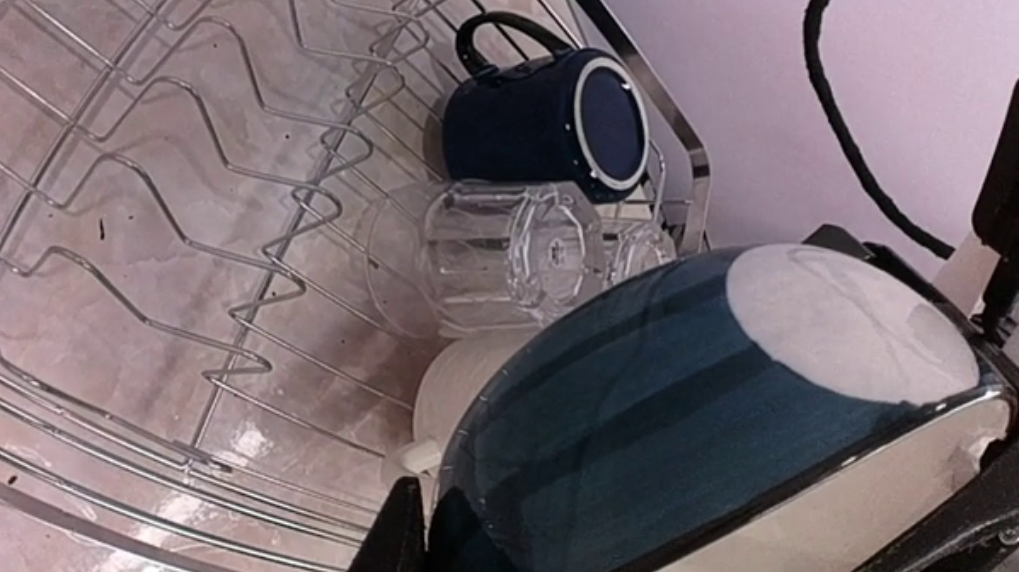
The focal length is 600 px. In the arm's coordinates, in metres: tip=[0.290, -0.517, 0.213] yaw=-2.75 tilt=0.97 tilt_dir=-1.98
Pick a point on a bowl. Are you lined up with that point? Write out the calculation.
Bowl: at (696, 421)
Going straight down, the gripper lands at: (152, 373)
Gap right in the picture ~ -0.006 m (as if seen from straight overhead; perspective puts the point's pixel right of the landing spot)
Gap up in the picture ~ 0.019 m (as if seen from straight overhead; perspective puts the point's pixel below the landing spot)
Picture right, in the arm's axes = (cos(yaw), sin(yaw)) = (cos(-2.75), sin(-2.75)) = (-0.924, -0.382)
Picture up, in the arm's axes = (-sin(yaw), cos(yaw)) = (0.382, -0.924)
Move = gap right * picture right + gap up * picture up = -0.006 * (-0.924, -0.382) + 0.019 * (0.382, -0.924) = (0.013, -0.015) m
Goal = tip + move = (0.290, -0.517) + (0.013, -0.015) = (0.303, -0.532) m
Length of the move = sqrt(0.013**2 + (-0.015)**2) = 0.01985 m
Lined up (within 0.02 m)? 0.01985 < 0.02, so yes
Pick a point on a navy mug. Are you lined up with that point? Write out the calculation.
Navy mug: at (542, 125)
Going straight down, the gripper lands at: (152, 373)
Gap right in the picture ~ 0.152 m
Gap up in the picture ~ 0.116 m
Picture right, in the arm's axes = (cos(yaw), sin(yaw)) = (cos(-2.75), sin(-2.75)) = (-0.924, -0.382)
Picture up, in the arm's axes = (-sin(yaw), cos(yaw)) = (0.382, -0.924)
Move = gap right * picture right + gap up * picture up = 0.152 * (-0.924, -0.382) + 0.116 * (0.382, -0.924) = (-0.096, -0.165) m
Goal = tip + move = (0.290, -0.517) + (-0.096, -0.165) = (0.194, -0.682) m
Length of the move = sqrt((-0.096)**2 + (-0.165)**2) = 0.191 m
Lined up (within 0.02 m)? 0.191 >= 0.02, so no
